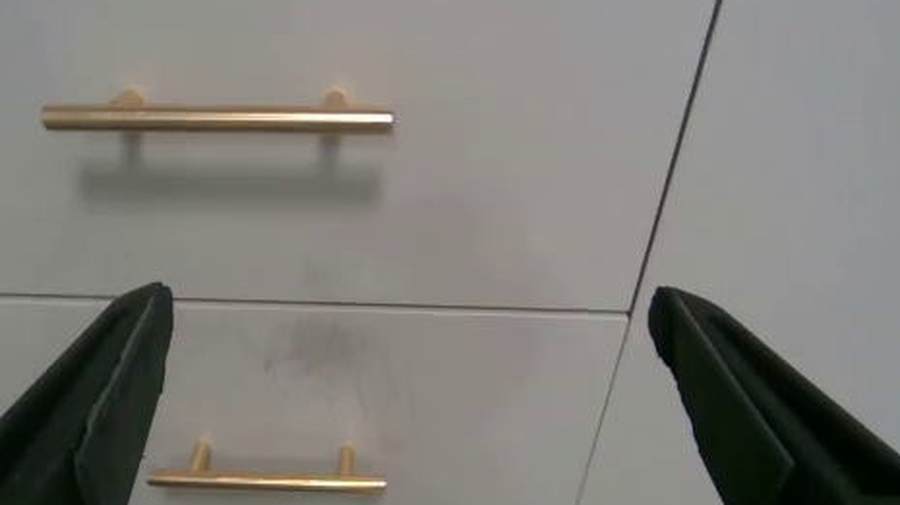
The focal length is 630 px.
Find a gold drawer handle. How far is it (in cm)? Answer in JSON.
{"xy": [120, 117], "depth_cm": 28.1}
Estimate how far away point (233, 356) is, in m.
0.401
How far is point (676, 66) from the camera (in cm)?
29.5
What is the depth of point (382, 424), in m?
0.439
